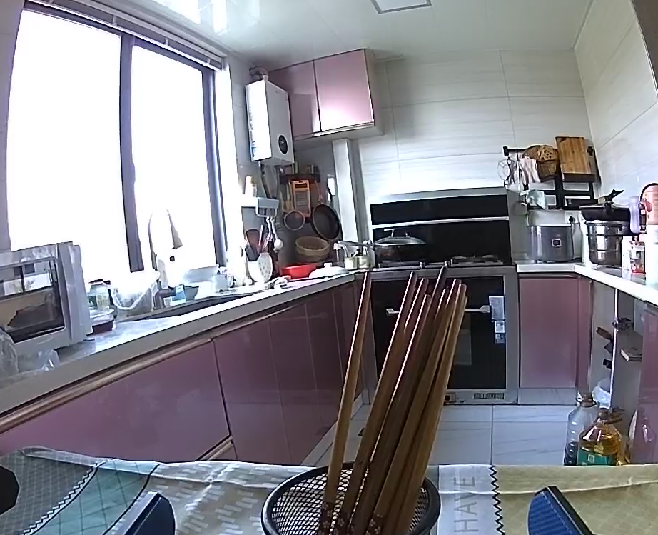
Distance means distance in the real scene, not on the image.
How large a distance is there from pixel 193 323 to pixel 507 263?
1.887 m

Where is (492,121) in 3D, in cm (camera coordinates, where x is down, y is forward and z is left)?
(-101.6, 267.6, -104.8)

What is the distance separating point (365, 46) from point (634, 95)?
5.499 feet

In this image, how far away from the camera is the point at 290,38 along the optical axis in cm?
244.8

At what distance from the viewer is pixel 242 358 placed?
135.4cm

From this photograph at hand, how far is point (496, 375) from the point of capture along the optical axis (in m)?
2.257

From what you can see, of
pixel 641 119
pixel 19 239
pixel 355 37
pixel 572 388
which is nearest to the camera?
pixel 19 239

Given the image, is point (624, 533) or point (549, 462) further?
point (549, 462)

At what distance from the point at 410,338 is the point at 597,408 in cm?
159.7

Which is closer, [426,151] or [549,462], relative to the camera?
[549,462]

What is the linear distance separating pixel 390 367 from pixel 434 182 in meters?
2.744

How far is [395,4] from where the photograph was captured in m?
2.094

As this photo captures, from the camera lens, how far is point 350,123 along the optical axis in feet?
8.958

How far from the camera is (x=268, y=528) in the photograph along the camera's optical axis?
17.5 centimetres

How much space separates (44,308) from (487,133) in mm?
2672

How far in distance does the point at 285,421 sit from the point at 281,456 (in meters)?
0.138

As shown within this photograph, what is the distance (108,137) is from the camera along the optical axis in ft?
5.702

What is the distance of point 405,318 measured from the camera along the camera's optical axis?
10.10 inches

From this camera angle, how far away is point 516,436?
185.5 cm

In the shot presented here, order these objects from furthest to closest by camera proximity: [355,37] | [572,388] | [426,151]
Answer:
1. [426,151]
2. [355,37]
3. [572,388]

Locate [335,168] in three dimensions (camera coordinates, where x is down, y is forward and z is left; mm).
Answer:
(-695, 3006, -37)

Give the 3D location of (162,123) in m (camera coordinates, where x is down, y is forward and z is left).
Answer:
(-0.791, 2.114, 0.858)
